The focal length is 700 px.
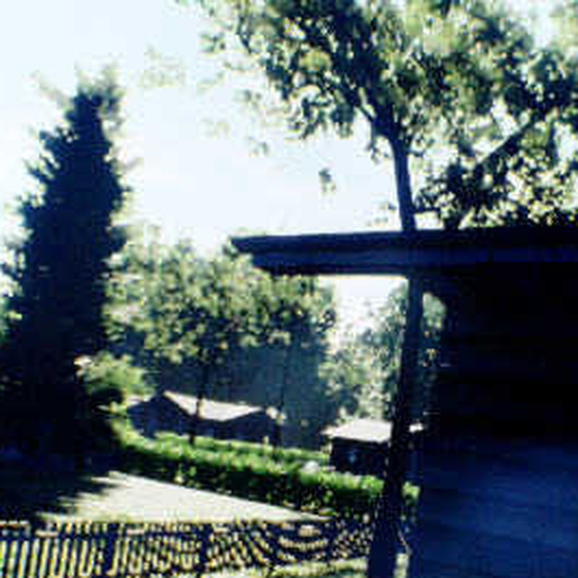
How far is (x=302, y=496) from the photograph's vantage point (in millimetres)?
34737

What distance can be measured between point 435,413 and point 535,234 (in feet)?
5.83

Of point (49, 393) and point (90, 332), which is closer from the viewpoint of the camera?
point (49, 393)

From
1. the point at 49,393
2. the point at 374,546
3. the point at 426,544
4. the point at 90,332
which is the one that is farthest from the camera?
the point at 90,332

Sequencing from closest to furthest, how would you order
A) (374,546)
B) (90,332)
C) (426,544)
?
(426,544) → (374,546) → (90,332)

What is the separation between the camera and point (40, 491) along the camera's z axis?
28312 mm

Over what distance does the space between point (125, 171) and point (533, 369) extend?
3780 centimetres

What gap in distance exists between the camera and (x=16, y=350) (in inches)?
1455

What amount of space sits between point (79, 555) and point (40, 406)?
23.5 m

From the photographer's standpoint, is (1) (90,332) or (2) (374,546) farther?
(1) (90,332)

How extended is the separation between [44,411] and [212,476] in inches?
370

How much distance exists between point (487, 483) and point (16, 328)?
111 ft

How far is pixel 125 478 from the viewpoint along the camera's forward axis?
39.0 meters

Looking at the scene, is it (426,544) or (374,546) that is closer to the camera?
(426,544)

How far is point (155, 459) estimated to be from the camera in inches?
1641

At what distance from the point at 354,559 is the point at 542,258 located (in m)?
19.6

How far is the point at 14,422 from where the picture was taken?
33.8 m

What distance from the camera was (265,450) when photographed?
78.7 metres

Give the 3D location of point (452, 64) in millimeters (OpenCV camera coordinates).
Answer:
(4855, -6250, 21353)

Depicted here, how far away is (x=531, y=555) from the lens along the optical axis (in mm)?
3615

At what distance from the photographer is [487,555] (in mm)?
3778

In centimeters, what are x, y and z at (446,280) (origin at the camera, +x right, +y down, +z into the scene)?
(88, -3, 388)

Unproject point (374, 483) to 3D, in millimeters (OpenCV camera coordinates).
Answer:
(4108, 9450, 32649)
